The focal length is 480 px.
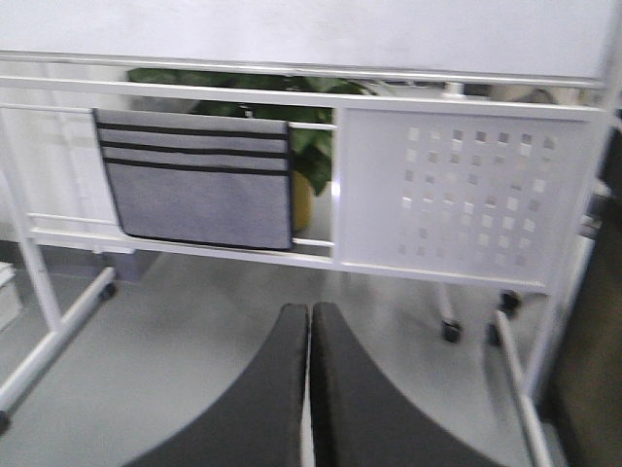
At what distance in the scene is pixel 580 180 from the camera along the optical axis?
2.767 feet

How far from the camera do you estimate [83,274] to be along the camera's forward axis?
64.38 inches

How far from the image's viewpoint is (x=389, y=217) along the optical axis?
959 millimetres

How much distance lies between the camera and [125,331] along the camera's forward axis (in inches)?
57.36

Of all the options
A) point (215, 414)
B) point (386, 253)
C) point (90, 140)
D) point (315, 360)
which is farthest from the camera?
point (90, 140)

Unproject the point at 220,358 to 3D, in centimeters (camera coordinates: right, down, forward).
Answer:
(-26.5, 39.8, 135.6)

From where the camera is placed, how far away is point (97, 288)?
1.536 meters

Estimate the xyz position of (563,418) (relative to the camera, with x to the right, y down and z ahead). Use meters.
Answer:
(0.533, 0.431, 1.035)

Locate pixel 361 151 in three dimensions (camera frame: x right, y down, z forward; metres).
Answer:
(0.089, -0.126, 0.902)

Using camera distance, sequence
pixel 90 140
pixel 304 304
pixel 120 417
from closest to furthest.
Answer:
pixel 120 417 → pixel 90 140 → pixel 304 304

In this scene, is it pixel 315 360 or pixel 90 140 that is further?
pixel 90 140

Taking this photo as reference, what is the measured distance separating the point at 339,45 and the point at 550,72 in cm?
34.2

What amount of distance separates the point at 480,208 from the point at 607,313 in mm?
297

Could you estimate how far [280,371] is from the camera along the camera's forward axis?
0.084 metres

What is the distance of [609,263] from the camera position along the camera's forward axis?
2.938 ft

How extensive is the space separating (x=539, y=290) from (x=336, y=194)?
0.445 metres

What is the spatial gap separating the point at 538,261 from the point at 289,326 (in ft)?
3.127

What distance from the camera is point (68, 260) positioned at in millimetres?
1616

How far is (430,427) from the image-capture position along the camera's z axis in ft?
0.223

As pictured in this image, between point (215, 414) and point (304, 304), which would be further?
point (304, 304)

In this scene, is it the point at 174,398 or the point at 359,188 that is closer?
the point at 359,188

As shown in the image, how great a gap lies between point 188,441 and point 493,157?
0.868 meters

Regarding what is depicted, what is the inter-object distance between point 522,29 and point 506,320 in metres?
0.997
